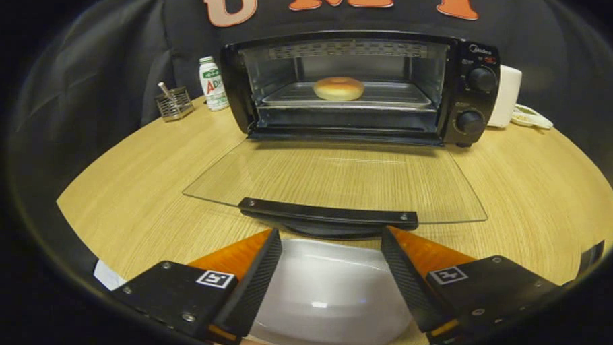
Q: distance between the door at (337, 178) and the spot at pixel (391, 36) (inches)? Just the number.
8.0
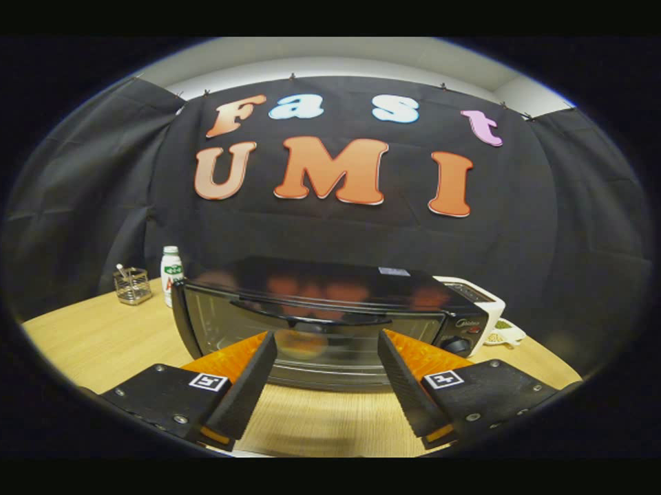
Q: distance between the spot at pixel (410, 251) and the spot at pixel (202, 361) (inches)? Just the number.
26.2
